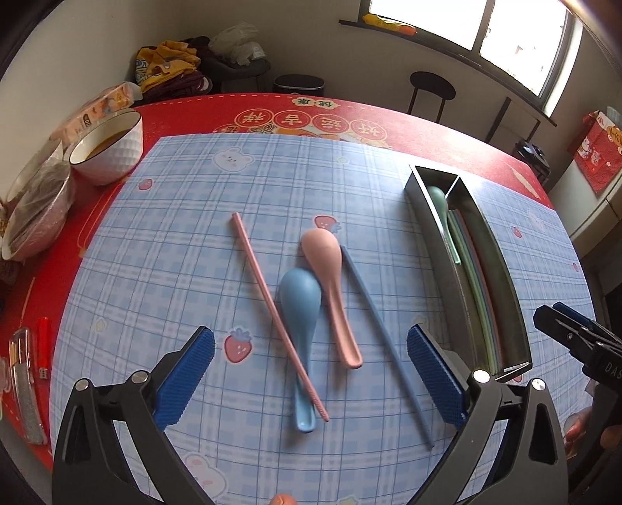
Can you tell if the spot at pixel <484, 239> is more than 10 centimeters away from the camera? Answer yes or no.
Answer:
yes
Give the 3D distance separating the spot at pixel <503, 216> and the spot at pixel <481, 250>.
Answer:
15.4 centimeters
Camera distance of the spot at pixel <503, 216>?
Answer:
31.9 centimeters
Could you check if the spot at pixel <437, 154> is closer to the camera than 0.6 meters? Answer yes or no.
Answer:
yes
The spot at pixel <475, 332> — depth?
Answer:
20.9 centimeters
